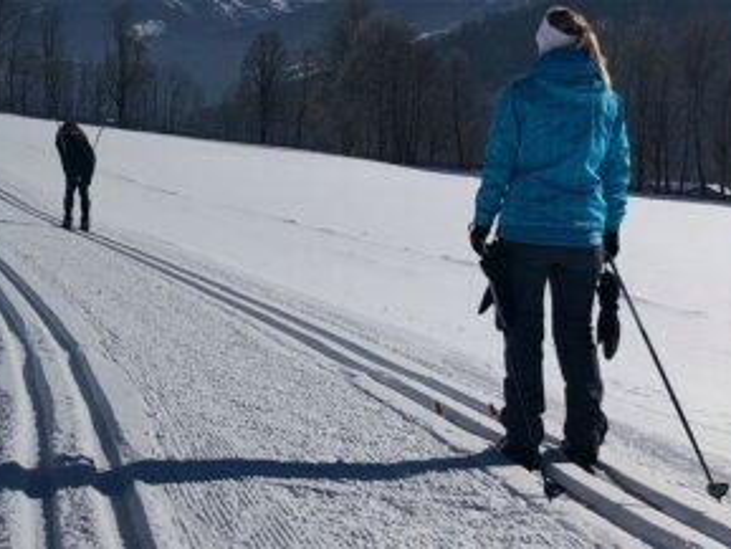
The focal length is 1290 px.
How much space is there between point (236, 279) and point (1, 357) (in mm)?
5686

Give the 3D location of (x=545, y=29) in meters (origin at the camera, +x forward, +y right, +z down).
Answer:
(5.29, 0.70, -0.97)

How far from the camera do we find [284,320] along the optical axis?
954 cm

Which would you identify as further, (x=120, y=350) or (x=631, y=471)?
(x=120, y=350)

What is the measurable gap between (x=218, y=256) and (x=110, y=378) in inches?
348

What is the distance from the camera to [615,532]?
4.53m

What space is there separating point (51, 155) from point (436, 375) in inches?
1304

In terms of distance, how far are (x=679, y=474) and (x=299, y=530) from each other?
1.98m

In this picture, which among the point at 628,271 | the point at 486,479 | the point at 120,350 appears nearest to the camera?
the point at 486,479

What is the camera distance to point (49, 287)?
9.92 m

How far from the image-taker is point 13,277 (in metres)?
10.4

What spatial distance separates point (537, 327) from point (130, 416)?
1.79 meters

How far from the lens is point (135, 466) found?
4.81 meters

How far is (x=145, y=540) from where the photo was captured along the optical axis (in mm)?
3993

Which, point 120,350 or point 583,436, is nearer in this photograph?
point 583,436

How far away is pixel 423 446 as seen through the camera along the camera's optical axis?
559 centimetres

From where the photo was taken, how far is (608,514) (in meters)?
4.74

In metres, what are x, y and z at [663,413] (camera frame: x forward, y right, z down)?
(7.32, 1.59, 0.75)

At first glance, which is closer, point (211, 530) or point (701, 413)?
point (211, 530)

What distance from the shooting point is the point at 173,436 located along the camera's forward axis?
5.37 metres

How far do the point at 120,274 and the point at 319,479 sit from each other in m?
7.03

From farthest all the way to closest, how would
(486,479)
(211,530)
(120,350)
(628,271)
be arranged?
1. (628,271)
2. (120,350)
3. (486,479)
4. (211,530)

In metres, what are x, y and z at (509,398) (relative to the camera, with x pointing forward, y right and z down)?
(5.43, 0.58, 0.51)
